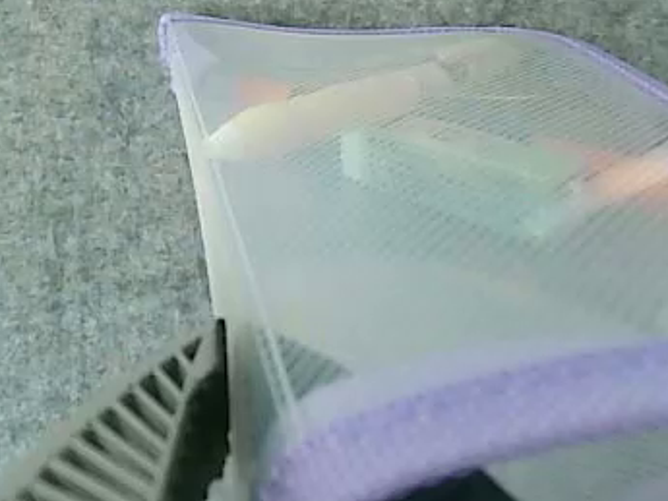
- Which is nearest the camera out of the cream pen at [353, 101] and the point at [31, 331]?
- The cream pen at [353, 101].
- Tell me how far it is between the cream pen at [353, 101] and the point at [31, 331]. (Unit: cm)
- Around 12.6 cm.
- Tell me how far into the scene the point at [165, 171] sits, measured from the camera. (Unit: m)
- Around 0.280 m.
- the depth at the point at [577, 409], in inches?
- Around 3.5 in.
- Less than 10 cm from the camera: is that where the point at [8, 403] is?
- No.
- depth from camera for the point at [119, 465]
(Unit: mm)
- Around 97 mm.
